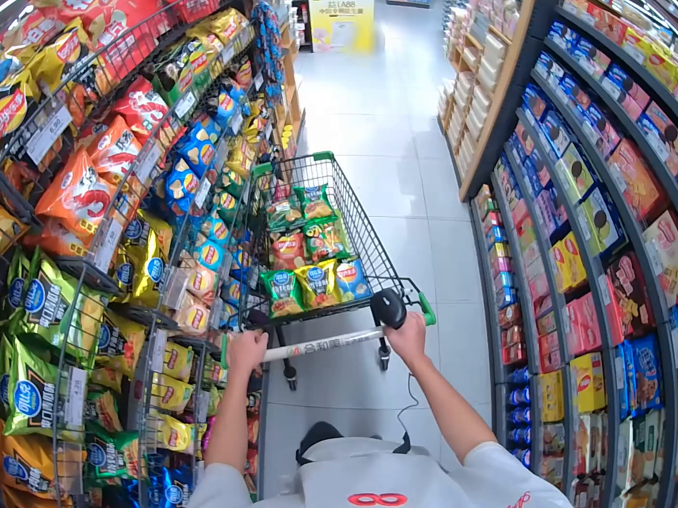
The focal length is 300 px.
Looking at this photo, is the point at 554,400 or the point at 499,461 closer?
the point at 499,461

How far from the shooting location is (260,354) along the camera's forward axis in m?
0.635

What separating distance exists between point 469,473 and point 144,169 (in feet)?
2.660

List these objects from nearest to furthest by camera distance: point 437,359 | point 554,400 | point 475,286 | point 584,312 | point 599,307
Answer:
point 599,307 → point 584,312 → point 554,400 → point 437,359 → point 475,286

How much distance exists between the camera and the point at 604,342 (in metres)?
0.669

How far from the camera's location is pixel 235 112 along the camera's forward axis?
1000mm

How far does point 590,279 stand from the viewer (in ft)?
2.540

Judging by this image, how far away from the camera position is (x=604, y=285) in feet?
2.305

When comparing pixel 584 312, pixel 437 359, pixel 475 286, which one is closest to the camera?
pixel 584 312

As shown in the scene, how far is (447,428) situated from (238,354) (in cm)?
46.2

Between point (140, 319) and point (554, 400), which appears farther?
point (554, 400)

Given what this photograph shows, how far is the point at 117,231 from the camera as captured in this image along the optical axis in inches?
18.11

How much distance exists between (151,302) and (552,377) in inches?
58.60

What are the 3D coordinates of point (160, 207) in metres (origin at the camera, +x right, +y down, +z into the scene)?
(-0.595, -0.160, 0.856)

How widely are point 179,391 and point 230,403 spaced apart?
18.61 inches

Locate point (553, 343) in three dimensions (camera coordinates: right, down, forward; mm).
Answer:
(986, 402, 1064)

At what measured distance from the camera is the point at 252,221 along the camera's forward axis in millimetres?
1445

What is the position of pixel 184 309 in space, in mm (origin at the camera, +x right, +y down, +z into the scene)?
(-495, 172, 854)

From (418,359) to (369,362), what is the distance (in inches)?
41.85

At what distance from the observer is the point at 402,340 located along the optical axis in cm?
60.1

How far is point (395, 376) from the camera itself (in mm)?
1486

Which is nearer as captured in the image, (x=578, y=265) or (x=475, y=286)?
(x=578, y=265)

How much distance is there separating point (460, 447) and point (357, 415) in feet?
3.930
